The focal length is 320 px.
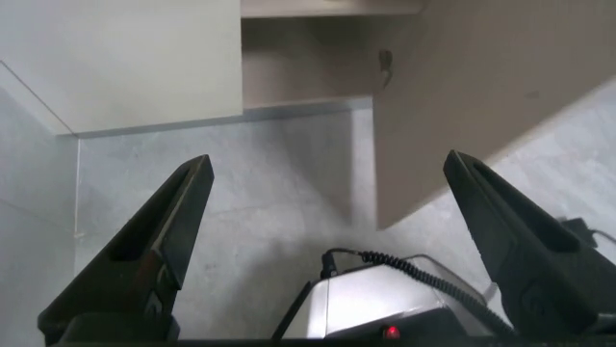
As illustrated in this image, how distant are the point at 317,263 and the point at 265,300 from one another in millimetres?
158

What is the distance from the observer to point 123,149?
0.822m

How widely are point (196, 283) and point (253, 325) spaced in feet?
0.550

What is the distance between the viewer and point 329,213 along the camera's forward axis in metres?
0.868

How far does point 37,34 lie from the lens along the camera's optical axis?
0.471 m

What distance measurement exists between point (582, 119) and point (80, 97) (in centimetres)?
154.9

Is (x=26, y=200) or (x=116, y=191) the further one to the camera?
(x=116, y=191)

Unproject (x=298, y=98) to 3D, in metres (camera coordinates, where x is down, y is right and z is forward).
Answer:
(-0.213, -0.019, 0.865)

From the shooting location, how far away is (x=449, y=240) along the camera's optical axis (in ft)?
2.989

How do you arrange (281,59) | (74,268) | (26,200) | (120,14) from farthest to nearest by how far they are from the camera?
(281,59)
(74,268)
(26,200)
(120,14)

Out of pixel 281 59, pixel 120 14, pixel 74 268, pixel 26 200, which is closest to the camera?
pixel 120 14

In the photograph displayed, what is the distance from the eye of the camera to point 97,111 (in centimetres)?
65.3

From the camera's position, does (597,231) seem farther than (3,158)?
Yes

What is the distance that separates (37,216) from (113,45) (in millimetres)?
378

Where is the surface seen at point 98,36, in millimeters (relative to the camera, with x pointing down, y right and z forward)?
(-225, -335, 499)

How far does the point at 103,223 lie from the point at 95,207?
46mm

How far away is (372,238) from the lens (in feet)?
2.844

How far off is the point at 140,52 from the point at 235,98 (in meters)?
0.226

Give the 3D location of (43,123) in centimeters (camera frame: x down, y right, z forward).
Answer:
(-10.7, -54.7, 64.3)

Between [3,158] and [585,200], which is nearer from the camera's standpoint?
[3,158]

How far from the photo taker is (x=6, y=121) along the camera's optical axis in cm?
54.9

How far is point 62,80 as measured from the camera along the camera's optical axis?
560 millimetres

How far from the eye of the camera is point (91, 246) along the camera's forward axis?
735 millimetres
